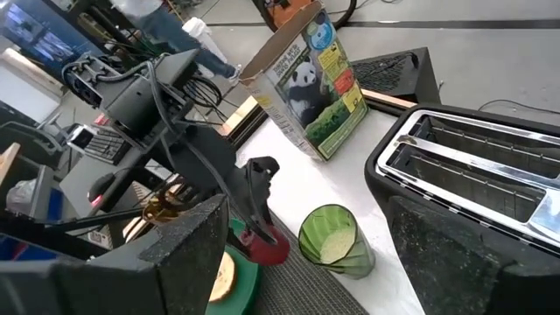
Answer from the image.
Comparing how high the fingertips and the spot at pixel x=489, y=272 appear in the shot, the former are higher.
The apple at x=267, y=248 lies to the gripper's left.
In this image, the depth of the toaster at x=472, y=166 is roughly 27.3 centimetres.
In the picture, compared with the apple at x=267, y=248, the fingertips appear higher.
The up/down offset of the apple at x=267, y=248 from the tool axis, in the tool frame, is 21.8 centimetres down.
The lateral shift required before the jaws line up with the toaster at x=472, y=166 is 17.5 centimetres right.
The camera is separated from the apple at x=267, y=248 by 42.4 centimetres.
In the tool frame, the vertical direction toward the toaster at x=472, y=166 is down.
